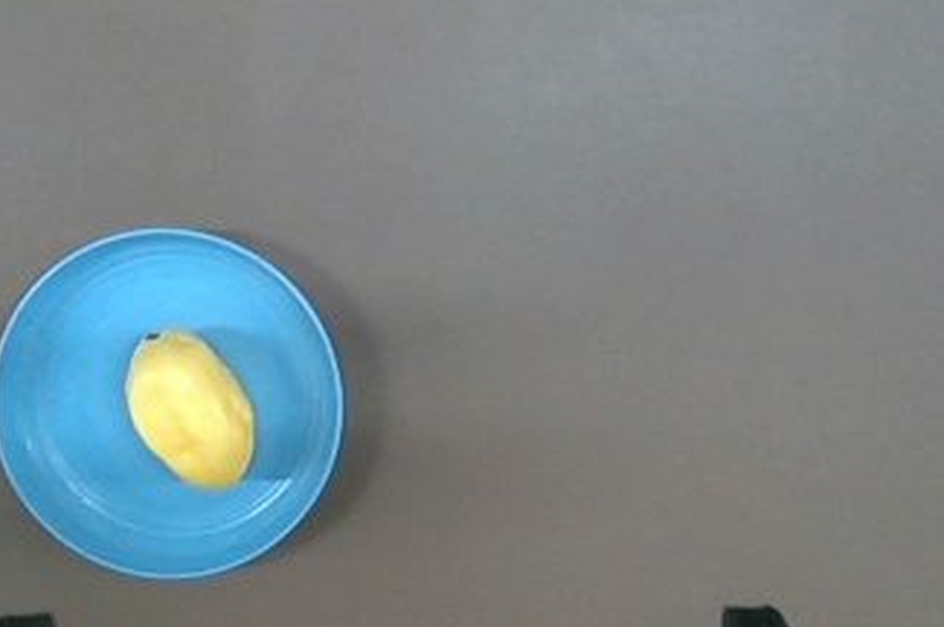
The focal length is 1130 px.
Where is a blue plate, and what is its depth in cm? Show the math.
Location: (94, 486)
Endpoints: (167, 230), (167, 576)
Size in the image = 576 − 230 = 346 px
True size ≈ 19.6 cm
Distance from the camera = focal length × true size ÷ size in the image = 1130 × 19.6 ÷ 346 = 64.0 cm
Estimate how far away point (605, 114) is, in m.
0.628
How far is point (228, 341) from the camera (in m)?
0.635
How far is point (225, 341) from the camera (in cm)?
63.5
